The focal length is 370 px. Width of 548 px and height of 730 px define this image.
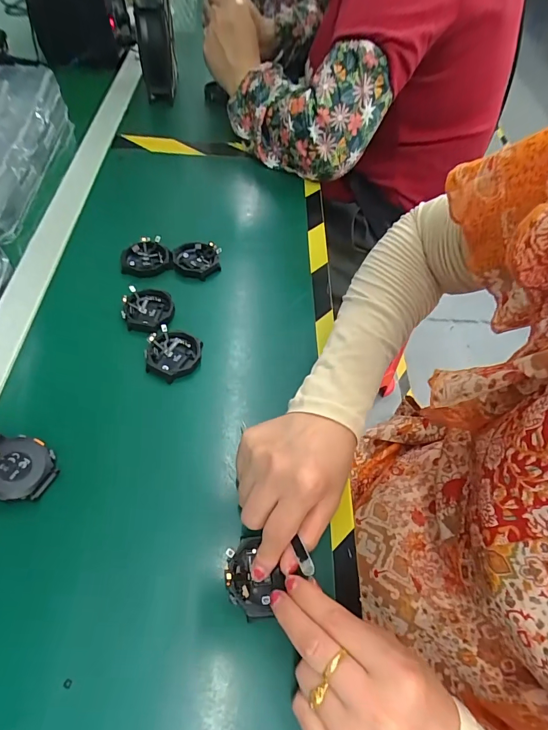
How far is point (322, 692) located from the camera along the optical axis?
0.562 feet

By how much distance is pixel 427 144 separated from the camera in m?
0.64

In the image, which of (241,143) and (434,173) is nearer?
(241,143)

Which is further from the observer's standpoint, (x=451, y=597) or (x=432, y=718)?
(x=451, y=597)

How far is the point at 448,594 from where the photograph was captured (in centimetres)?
29.9

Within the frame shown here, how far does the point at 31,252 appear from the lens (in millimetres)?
472

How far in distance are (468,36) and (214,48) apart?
0.32 m

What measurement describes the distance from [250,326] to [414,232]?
0.535 ft

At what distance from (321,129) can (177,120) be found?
0.27m

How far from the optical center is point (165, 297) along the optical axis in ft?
1.29

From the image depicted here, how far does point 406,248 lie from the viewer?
0.34 meters

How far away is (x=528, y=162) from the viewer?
0.23m

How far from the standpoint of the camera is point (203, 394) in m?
0.33

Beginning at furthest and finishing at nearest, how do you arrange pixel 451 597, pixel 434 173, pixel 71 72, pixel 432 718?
pixel 71 72
pixel 434 173
pixel 451 597
pixel 432 718

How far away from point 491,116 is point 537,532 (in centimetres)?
65.8

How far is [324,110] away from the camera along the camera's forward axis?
0.50 metres

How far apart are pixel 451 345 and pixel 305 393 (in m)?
1.28

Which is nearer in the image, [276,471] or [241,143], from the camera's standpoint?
[276,471]

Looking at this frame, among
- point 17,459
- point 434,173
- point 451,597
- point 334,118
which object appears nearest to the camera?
point 17,459

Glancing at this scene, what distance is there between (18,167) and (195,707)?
0.57 m

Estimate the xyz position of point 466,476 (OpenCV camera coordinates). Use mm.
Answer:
(157, 96, 310)

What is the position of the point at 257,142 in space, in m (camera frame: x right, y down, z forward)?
(-0.027, -0.289, 0.558)

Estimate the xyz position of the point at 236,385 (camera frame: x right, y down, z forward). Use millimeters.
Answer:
(-36, 23, 341)
